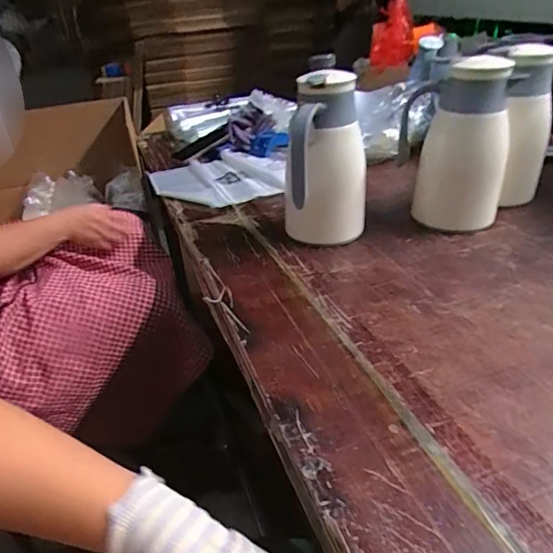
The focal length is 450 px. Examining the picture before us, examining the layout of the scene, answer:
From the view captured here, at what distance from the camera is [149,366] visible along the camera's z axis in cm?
84.2

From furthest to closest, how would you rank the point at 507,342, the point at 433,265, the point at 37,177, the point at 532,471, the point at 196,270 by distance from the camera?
the point at 37,177 > the point at 196,270 > the point at 433,265 > the point at 507,342 > the point at 532,471

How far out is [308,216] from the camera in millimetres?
756

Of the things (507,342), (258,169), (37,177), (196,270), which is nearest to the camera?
(507,342)

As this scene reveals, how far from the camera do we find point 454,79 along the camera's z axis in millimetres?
765

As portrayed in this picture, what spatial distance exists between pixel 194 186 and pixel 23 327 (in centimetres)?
44.6

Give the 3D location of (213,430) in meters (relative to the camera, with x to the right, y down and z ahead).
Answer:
(-0.170, 0.412, 1.162)

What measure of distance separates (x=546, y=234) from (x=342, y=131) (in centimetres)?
38.3

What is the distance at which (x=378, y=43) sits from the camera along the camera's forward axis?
4.459ft

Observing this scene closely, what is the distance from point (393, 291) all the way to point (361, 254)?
107mm

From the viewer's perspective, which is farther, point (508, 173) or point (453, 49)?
point (453, 49)

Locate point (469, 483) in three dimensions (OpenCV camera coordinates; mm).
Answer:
(171, 185, 394)

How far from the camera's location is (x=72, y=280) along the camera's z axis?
2.550ft

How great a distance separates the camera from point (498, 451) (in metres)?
0.420

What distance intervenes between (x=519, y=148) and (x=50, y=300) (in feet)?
2.787

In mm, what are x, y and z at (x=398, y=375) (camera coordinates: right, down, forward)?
(138, 113, 509)

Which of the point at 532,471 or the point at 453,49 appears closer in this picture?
the point at 532,471

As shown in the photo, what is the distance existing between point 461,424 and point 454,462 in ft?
0.154

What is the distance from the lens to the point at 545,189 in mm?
897

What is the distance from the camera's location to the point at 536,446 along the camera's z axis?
1.396 feet

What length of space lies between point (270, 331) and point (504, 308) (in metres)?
0.314

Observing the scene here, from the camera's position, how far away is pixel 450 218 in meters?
0.794

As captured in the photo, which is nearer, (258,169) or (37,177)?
(258,169)
